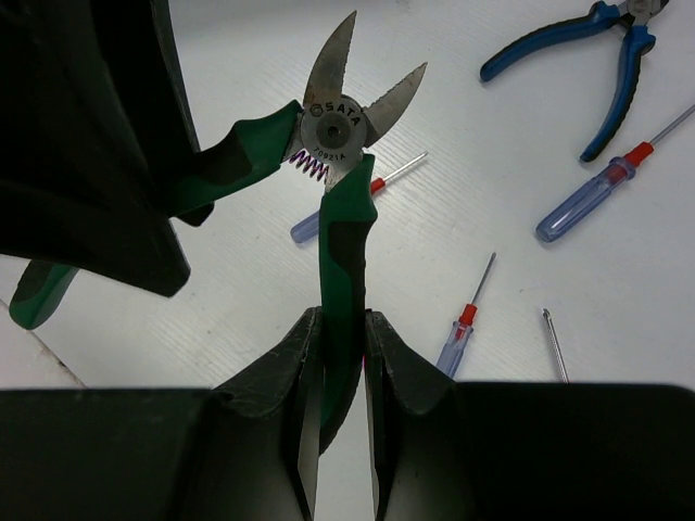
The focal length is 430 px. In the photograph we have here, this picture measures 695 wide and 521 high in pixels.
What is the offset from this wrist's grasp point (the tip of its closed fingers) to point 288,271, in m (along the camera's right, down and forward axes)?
(-0.045, -0.010, 0.202)

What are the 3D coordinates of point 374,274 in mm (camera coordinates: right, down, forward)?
(24, 12, 340)

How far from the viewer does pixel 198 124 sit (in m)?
0.38

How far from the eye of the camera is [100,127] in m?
0.09

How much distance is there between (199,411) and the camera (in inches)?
1.48

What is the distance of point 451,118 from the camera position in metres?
0.35

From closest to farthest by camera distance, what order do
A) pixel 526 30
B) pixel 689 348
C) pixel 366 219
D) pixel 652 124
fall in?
pixel 366 219 → pixel 689 348 → pixel 652 124 → pixel 526 30

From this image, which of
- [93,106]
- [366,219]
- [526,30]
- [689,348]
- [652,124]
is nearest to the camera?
[93,106]

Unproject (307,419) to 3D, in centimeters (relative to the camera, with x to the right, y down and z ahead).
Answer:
(-0.8, 3.4, 9.0)

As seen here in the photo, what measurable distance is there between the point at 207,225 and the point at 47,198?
0.887 ft

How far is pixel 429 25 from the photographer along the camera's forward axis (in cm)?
36.4

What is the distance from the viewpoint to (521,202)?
0.33 meters

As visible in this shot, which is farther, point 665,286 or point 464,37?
point 464,37

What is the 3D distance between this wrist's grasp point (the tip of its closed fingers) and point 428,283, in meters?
0.20

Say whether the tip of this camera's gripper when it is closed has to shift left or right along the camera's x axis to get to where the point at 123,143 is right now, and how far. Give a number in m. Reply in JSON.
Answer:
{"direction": "left", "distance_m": 0.051}

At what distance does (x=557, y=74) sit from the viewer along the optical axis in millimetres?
341

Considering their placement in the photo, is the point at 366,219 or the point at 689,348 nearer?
the point at 366,219

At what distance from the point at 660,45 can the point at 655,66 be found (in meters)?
0.02

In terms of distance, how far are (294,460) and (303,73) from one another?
36.2cm

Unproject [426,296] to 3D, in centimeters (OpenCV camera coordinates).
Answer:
(6.4, 2.9, 33.2)

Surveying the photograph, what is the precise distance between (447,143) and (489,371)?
181mm

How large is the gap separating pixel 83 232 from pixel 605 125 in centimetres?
35.1

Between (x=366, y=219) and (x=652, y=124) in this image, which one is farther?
(x=652, y=124)

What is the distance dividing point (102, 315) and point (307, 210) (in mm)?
202

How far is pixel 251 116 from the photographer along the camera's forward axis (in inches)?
14.81

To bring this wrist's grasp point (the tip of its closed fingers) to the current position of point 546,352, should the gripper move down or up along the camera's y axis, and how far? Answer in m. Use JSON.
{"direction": "down", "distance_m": 0.048}

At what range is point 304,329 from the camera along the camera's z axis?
120 mm
